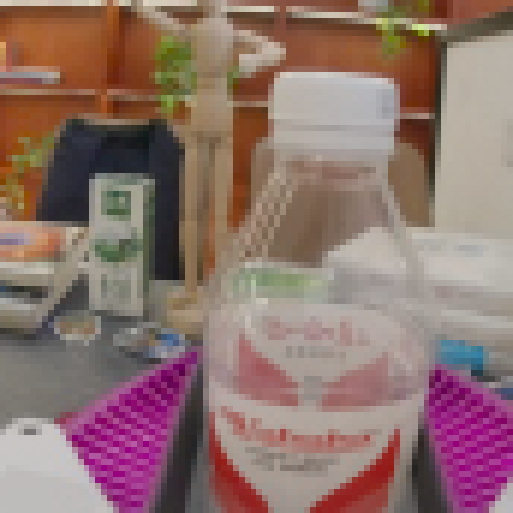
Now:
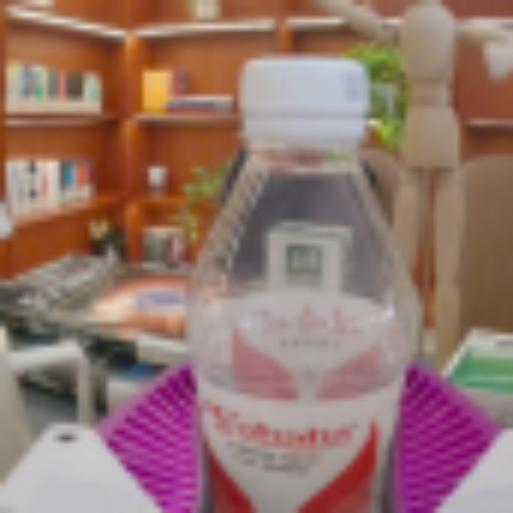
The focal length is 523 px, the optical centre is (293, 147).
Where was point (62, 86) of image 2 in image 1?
out of view
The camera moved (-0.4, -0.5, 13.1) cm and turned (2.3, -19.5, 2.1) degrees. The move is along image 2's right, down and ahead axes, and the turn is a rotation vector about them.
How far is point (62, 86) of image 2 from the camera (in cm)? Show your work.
Same point in image 1: out of view, so can't triangulate
Depth by eye: about 214.4 cm
